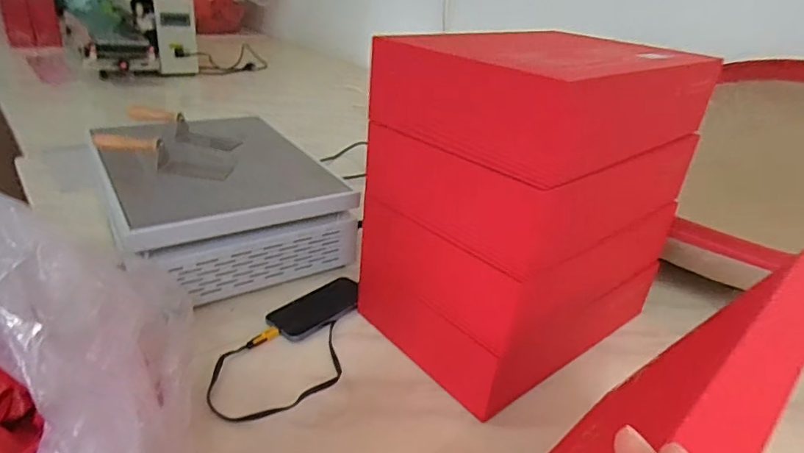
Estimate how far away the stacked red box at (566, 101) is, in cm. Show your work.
Edges: (369, 83), (696, 132)
Actual span ~ 37.5 cm
Span in the image = sqrt((696 - 369)**2 + (132 - 83)**2) = 331 px
Focal length ~ 500 px
Depth = focal length * actual span / span in the image = 500 * 37.5 / 331 = 56.6 cm
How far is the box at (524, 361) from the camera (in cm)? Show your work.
Edges: (359, 310), (644, 305)
Actual span ~ 39.2 cm
Span in the image = sqrt((644 - 359)**2 + (310 - 305)**2) = 285 px
Depth = focal length * actual span / span in the image = 500 * 39.2 / 285 = 68.8 cm
